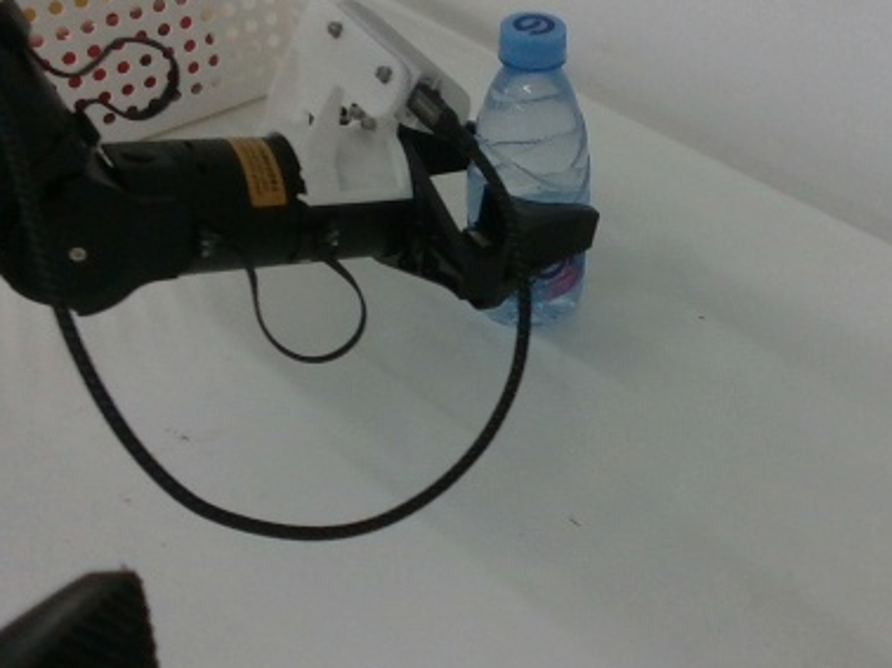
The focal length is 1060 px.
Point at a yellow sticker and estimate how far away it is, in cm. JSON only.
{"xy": [260, 166], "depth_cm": 42.3}
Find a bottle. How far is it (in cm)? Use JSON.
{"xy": [532, 133], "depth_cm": 51.2}
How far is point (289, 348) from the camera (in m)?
0.553
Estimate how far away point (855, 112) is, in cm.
68.4
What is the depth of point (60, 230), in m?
0.379
